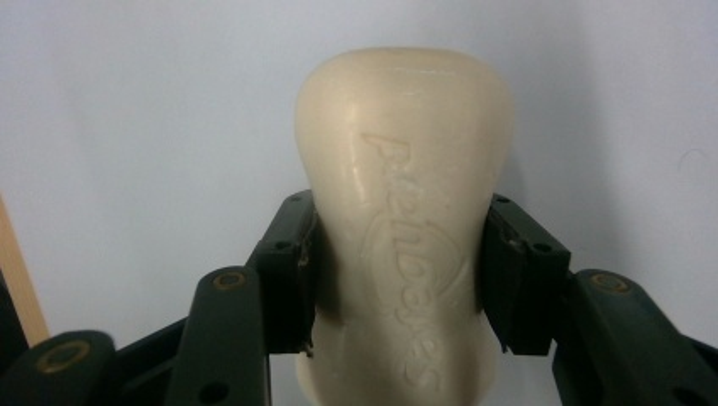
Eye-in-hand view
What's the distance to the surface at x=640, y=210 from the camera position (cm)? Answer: about 14.9cm
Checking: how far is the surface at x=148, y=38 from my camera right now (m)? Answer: about 0.147m
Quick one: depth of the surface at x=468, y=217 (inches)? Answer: about 2.8in
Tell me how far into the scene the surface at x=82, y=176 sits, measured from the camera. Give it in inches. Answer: about 6.0in
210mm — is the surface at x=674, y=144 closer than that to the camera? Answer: yes
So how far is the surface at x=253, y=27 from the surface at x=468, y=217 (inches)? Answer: about 4.8in
